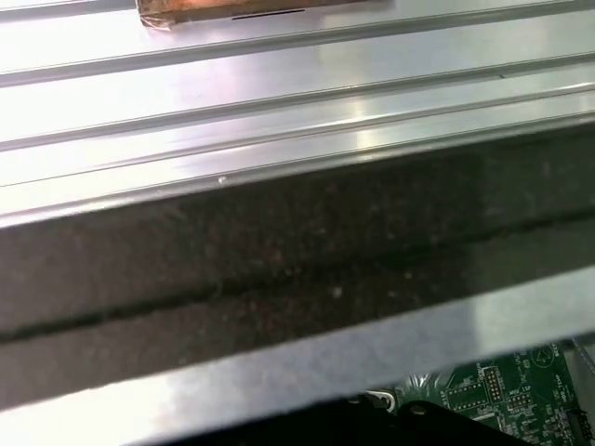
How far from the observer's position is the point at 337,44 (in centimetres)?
21.7

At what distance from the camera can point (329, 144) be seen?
21.3 cm

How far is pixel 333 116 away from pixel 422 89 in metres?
0.057

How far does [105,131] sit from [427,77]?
18.7 centimetres

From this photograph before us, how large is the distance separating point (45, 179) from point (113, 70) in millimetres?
71

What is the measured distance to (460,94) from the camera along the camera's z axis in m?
0.219

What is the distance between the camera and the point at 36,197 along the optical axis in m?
0.197

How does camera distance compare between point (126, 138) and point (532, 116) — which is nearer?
point (126, 138)

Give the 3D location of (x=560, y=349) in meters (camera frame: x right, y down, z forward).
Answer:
(0.134, 0.062, 0.185)

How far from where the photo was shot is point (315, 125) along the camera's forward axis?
0.693ft

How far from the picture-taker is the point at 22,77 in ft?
0.658

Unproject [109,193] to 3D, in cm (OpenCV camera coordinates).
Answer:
(-10.3, -1.9, 20.1)

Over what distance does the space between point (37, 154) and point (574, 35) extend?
0.327 meters

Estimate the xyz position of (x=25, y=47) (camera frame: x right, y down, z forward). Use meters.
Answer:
(-0.151, -0.101, 0.203)

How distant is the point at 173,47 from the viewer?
0.210 meters

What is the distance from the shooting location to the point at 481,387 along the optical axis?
178 mm

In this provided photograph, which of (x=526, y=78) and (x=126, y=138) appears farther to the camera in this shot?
(x=526, y=78)

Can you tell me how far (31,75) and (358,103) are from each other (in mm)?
183

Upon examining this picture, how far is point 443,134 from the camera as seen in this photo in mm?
219

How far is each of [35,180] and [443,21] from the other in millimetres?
254
